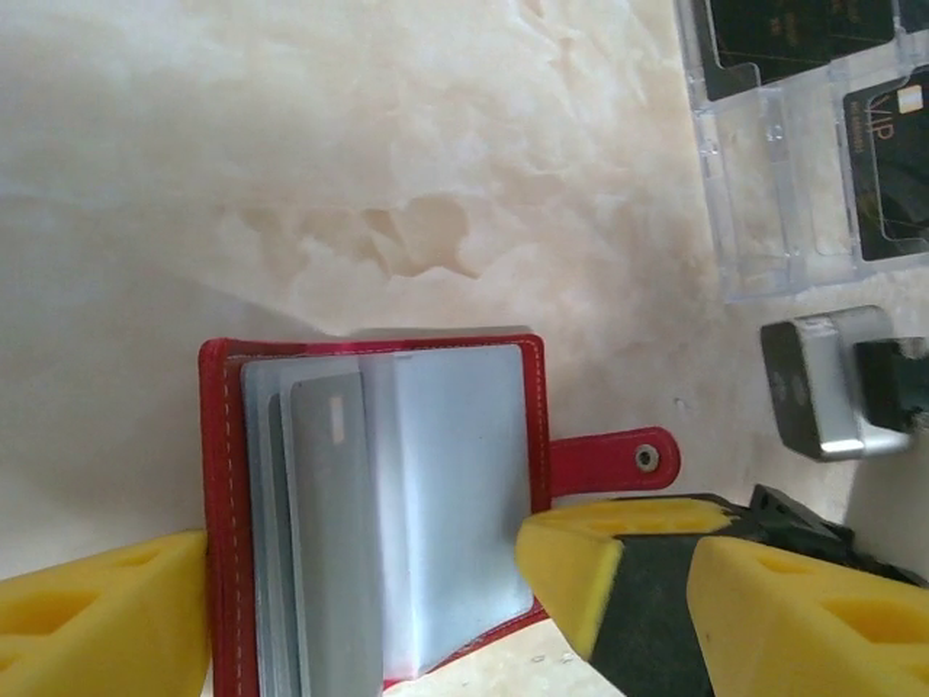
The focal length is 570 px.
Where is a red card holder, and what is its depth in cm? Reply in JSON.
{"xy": [591, 463], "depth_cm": 21.3}
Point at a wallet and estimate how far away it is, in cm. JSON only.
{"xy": [385, 405], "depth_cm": 16.3}
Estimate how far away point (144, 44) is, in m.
0.136
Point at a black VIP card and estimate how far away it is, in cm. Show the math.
Pixel: (886, 115)
Edge pixels: (886, 83), (886, 257)
Apparent size = 257 − 83 = 174 px
Actual size ≈ 8.5 cm
Distance from the camera = focal length × actual size / apparent size = 570 × 8.5 / 174 = 27.8 cm
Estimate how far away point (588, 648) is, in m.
0.155
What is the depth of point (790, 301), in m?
0.349
